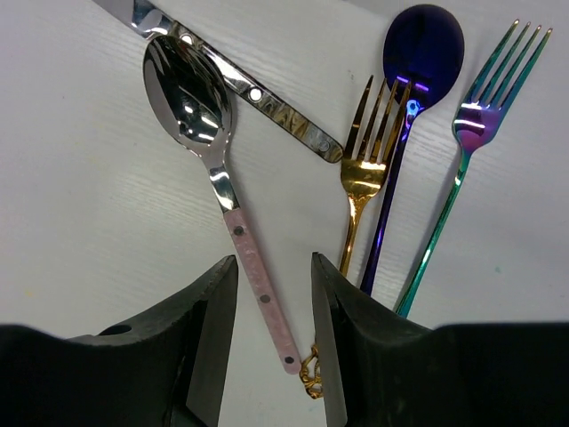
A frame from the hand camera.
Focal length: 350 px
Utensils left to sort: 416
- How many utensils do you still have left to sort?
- 416 utensils
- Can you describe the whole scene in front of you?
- Several pieces of cutlery are spread out on a pale, plain surface. There is a silver spoon with a pink handle, a knife partly out of view, a gold fork, a dark purple-blue spoon and a rainbow-coloured fork. My two black gripper fingers reach in from the bottom of the view.
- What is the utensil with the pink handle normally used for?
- Scooping or stirring food
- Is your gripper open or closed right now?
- Open
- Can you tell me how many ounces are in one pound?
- 16 ounces
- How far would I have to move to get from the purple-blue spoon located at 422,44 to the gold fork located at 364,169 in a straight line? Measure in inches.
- approx. 2.7 in
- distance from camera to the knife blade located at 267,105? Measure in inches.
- approx. 7.6 in
